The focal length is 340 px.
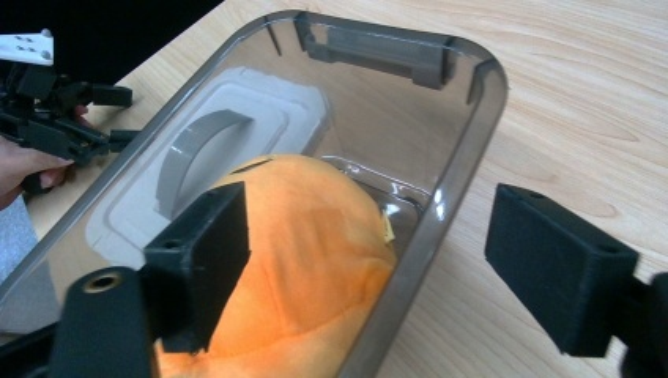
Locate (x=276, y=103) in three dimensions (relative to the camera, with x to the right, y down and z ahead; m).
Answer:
(-0.060, -0.089, 0.358)

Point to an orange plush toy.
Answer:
(315,254)

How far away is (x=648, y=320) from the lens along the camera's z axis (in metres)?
0.061

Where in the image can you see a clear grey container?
[463,158]

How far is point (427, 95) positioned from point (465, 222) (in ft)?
0.346

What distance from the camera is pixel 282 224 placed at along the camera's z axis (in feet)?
0.489

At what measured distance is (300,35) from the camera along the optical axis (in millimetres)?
210

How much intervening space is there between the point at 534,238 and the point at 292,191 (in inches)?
4.24

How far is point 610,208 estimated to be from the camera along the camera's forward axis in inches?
9.06

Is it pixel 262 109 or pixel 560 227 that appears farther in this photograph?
pixel 262 109

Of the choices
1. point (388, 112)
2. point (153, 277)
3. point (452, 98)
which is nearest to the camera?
point (153, 277)

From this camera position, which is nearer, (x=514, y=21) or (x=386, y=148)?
(x=386, y=148)

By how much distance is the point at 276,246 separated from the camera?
0.462ft

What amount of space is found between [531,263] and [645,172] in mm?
229

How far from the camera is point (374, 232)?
174mm

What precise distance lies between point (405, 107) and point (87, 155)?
0.296 meters

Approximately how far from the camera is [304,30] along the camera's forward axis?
0.675 feet

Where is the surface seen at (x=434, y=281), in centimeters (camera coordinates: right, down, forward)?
(6.9, 6.4, 23.5)

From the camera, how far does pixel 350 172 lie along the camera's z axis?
0.294m
